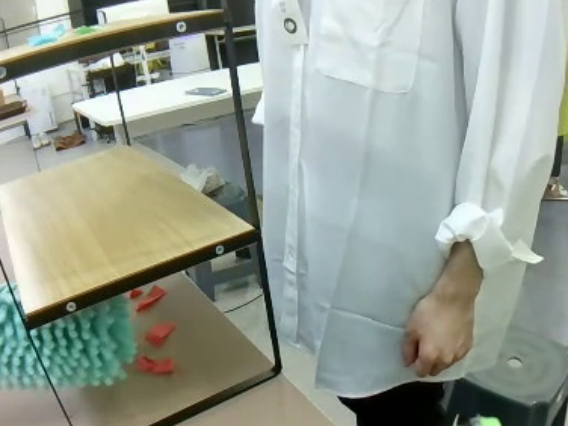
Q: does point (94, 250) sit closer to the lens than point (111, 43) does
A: no
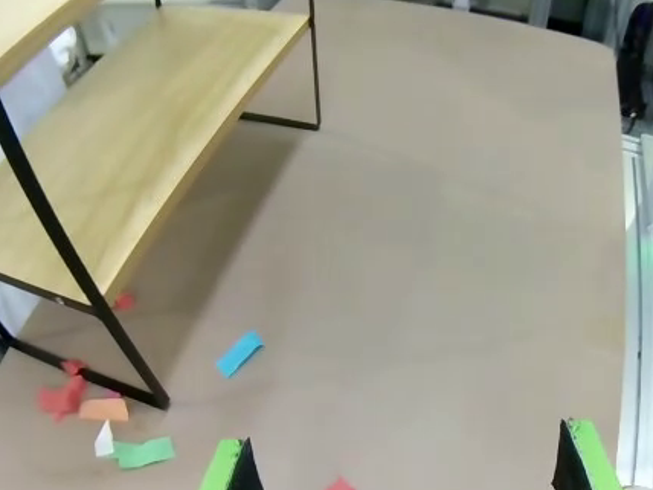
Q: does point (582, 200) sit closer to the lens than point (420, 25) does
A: yes
